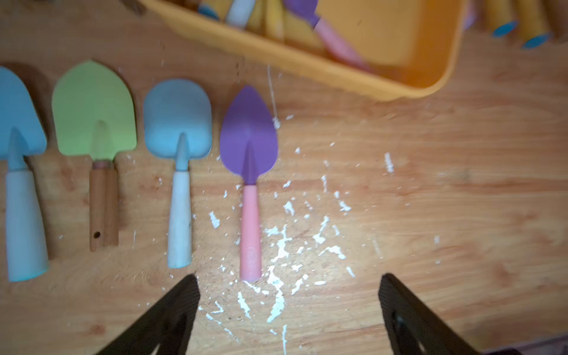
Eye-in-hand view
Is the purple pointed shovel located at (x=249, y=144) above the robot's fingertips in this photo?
yes

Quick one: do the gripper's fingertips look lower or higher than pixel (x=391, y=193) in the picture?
lower

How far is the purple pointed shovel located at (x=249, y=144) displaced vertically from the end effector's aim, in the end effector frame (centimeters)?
up: 0.5

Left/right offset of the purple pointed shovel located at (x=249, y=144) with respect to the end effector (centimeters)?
left: 4.6

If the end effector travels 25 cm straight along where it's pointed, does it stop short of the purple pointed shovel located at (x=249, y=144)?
no

